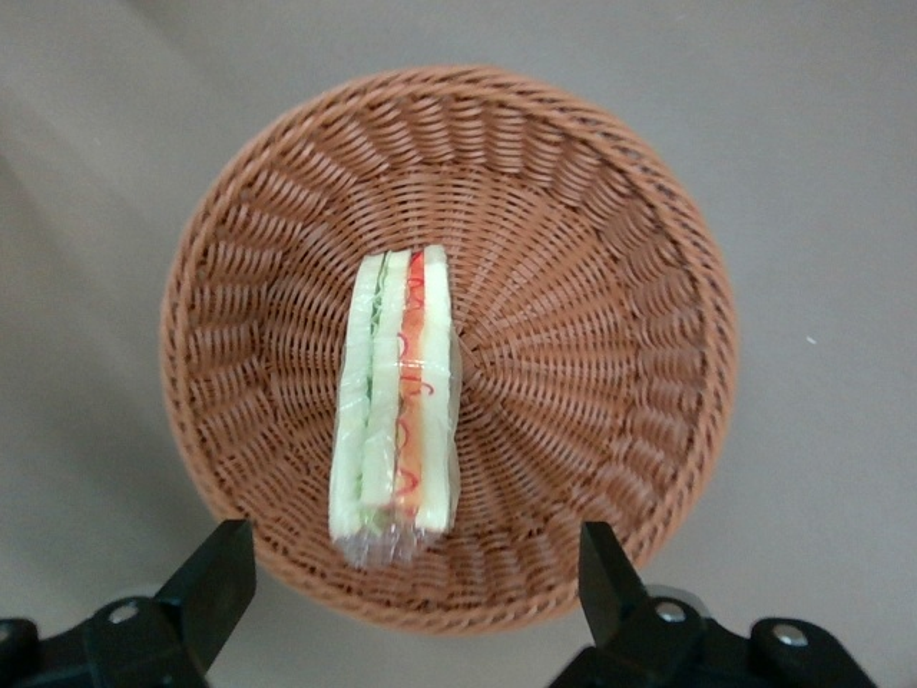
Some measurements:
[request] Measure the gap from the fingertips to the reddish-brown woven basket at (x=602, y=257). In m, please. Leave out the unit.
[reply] 0.202
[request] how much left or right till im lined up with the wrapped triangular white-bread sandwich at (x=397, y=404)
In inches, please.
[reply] left 0.6
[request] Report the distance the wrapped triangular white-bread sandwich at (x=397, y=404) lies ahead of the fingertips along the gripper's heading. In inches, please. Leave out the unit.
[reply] 3.2
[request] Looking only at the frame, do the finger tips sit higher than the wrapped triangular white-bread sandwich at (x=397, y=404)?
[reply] no
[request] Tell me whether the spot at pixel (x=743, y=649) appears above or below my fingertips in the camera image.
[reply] below
